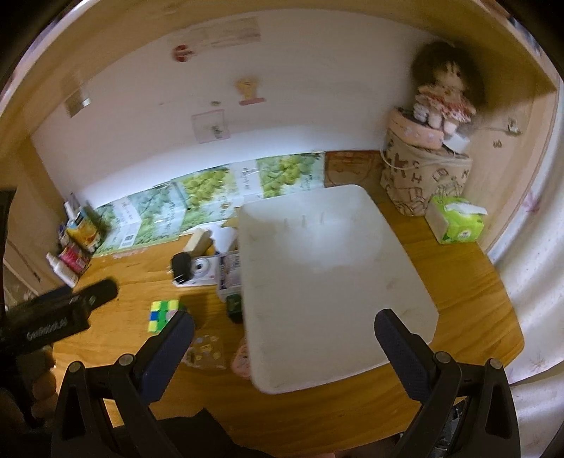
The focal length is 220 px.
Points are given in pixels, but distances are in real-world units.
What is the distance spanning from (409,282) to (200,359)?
0.34 meters

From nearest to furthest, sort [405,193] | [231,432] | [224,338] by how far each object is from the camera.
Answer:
1. [231,432]
2. [224,338]
3. [405,193]

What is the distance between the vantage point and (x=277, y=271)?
15.19 inches

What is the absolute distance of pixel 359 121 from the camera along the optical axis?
405 mm

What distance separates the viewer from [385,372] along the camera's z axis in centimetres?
25.8

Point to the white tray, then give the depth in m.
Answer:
(335,264), 0.383 m

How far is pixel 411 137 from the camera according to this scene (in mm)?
335

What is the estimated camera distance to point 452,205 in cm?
35.9

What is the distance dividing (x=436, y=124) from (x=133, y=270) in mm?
743

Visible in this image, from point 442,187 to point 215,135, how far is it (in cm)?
51.7

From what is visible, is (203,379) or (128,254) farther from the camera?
(128,254)

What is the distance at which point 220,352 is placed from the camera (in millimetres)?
301

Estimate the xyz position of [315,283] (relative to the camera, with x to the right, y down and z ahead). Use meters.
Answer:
(0.052, 0.060, 0.364)

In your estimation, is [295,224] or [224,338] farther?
[295,224]

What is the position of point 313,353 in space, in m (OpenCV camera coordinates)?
(0.041, 0.153, 0.290)

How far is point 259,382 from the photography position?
0.20 metres

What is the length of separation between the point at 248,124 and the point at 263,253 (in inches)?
10.58

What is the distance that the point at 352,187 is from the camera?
0.39 metres
